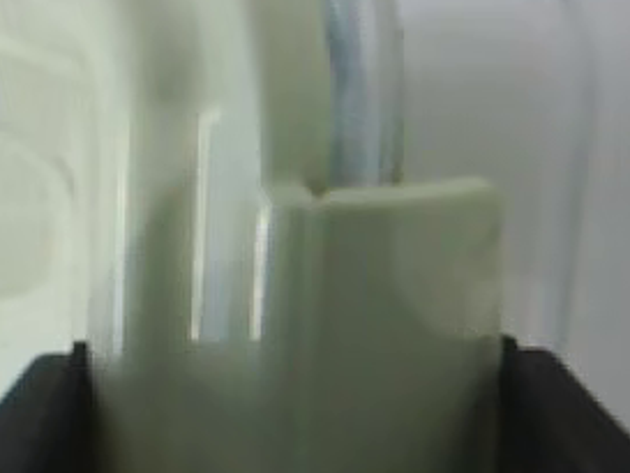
camera distance difference the surface at (21, 303) vs the surface at (107, 118): 3.7 cm
Euclidean the surface at (128, 374)–the surface at (345, 44): 3.6 cm
less depth (the surface at (33, 342) vs the surface at (208, 374)): the surface at (208, 374)
distance camera to the surface at (128, 374): 10.5 cm
the surface at (107, 201) range from camera: 10.4 cm
distance from camera to the surface at (345, 44): 9.6 cm
the surface at (33, 342) ↔ the surface at (21, 303) distance: 0.5 cm
